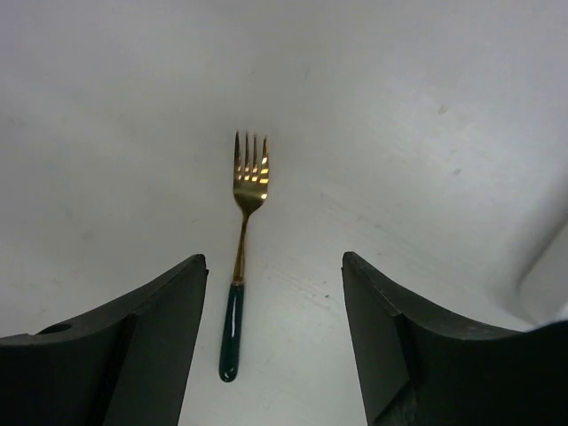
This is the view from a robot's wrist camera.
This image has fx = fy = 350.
Question: Give me the depth of point (160, 403).
1: 6.2 centimeters
2: 9.5 centimeters
Answer: 2

Question: Give me the depth of point (422, 43).
1: 21.2 centimeters
2: 45.2 centimeters
3: 30.9 centimeters
Answer: 1

Question: Give me the depth of point (112, 172).
1: 42.8 centimeters
2: 24.9 centimeters
Answer: 2

Question: Give me the depth of point (484, 106).
1: 8.8 centimeters
2: 21.6 centimeters
3: 13.8 centimeters
Answer: 2

